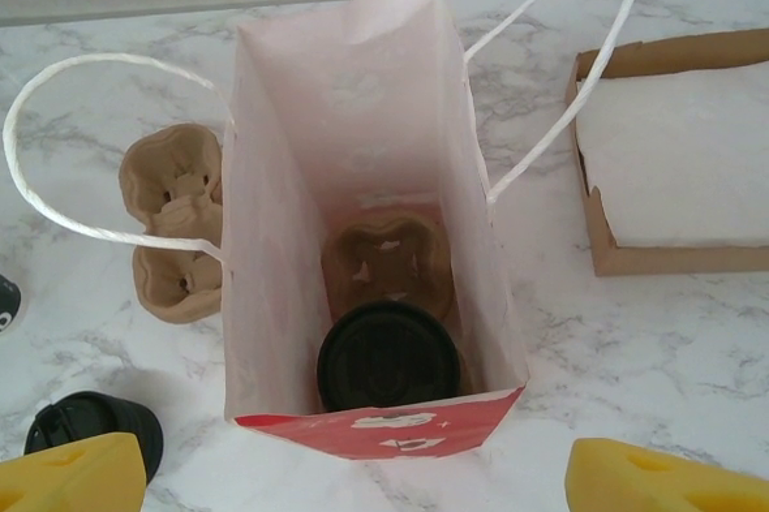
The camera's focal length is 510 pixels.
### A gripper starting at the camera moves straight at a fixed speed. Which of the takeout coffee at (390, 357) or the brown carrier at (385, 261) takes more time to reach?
The brown carrier

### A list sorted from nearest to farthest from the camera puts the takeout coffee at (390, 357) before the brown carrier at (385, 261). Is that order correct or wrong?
Correct

